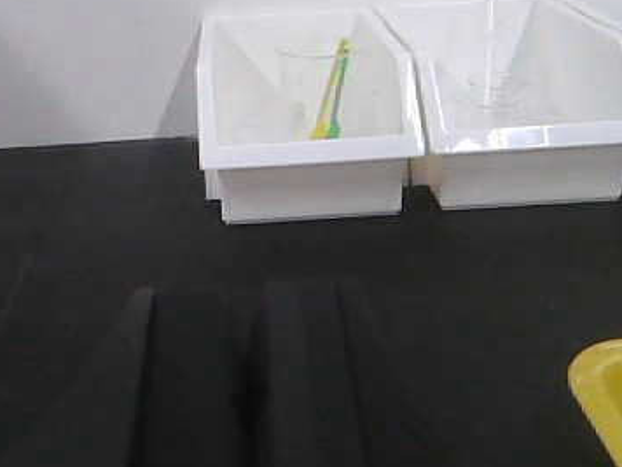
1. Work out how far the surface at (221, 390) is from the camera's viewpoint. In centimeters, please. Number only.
9.4
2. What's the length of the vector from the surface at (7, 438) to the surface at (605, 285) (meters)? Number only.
0.348
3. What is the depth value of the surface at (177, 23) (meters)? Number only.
0.765
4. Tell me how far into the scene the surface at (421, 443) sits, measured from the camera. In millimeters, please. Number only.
86
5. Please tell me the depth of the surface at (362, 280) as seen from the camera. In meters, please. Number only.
0.549
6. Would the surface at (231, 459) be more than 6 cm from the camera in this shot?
yes
